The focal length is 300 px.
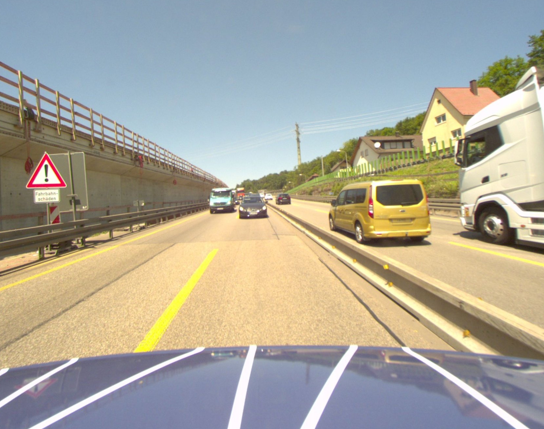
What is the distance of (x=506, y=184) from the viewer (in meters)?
7.48

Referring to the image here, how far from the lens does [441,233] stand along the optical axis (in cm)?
660

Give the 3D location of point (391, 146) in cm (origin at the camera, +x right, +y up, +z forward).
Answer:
(2197, 1288, 5664)

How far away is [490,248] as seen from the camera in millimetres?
8194

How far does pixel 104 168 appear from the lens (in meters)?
17.1

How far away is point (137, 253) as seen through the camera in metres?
8.88

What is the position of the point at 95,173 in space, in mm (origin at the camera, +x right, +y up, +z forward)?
(-10582, 2475, 16915)

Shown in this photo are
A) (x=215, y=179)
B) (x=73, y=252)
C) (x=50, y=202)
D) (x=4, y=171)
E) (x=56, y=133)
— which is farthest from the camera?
(x=215, y=179)

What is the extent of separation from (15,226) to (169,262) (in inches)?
322

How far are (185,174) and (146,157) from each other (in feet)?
41.8

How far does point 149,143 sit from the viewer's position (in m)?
22.9

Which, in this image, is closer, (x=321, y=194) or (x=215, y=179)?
(x=321, y=194)

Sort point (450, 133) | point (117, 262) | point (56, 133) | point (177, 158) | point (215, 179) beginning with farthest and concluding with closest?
point (215, 179), point (450, 133), point (177, 158), point (56, 133), point (117, 262)

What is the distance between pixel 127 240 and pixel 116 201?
9169 mm

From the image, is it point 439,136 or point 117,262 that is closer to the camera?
point 117,262

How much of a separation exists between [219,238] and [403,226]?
693 centimetres

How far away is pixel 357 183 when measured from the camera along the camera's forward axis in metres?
32.1

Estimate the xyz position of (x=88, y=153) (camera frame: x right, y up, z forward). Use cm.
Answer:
(-940, 308, 1433)

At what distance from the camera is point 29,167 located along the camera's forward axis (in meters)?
10.4

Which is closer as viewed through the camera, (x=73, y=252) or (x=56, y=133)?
(x=73, y=252)

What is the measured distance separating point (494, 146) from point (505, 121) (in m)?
0.67

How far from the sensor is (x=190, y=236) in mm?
12310

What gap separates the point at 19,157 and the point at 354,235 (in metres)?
12.7
